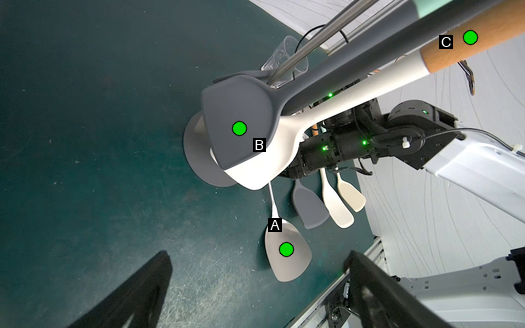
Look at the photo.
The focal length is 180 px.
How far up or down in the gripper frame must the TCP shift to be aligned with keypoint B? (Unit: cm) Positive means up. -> 2.5
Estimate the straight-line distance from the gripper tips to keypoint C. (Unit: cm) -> 15.9
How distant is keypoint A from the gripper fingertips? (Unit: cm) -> 29.3
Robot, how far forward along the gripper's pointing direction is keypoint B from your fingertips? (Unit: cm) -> 13.1
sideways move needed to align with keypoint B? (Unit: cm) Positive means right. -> -2.2
